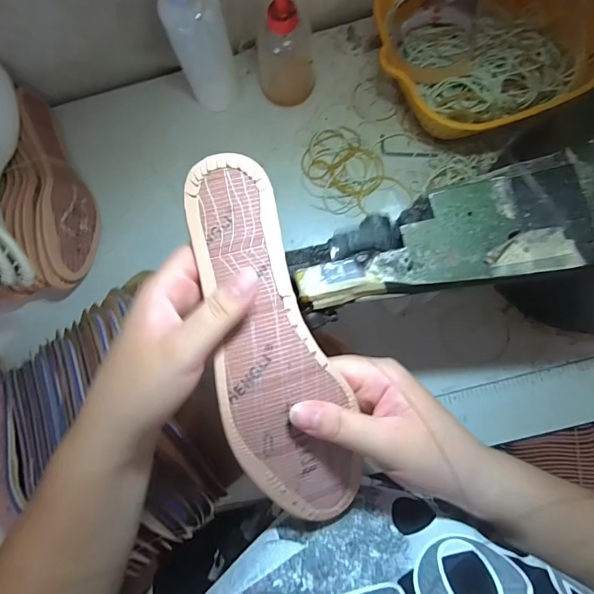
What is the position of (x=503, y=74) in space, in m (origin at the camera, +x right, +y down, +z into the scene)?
(0.206, -0.223, 0.398)

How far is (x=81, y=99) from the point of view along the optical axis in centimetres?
48.0

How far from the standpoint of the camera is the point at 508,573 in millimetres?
220

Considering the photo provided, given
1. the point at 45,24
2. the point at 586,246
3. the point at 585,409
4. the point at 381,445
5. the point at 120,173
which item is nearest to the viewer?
the point at 381,445

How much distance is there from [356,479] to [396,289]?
5.21 inches

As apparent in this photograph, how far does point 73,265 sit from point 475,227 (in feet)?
1.300

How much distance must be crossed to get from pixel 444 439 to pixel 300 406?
3.41 inches

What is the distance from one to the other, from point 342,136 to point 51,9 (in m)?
0.321

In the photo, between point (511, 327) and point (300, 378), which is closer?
point (300, 378)

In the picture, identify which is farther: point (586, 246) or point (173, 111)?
point (173, 111)

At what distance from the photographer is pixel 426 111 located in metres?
0.389

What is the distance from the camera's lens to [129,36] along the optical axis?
422mm

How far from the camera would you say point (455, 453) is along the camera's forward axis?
0.791 feet

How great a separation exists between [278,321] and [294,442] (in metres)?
0.077

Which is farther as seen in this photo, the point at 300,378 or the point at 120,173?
the point at 120,173

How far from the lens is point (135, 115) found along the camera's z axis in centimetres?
48.8

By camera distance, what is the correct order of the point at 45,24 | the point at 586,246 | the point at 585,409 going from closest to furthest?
the point at 586,246 < the point at 45,24 < the point at 585,409

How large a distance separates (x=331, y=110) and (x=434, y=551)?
1.447 ft

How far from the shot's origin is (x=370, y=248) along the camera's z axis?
265 mm

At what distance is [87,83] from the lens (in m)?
0.459

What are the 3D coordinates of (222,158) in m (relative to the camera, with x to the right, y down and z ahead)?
(-0.046, -0.084, 0.235)

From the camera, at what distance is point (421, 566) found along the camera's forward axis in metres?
0.236

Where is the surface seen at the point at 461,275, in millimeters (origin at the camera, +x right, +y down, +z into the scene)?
(110, -15, 272)
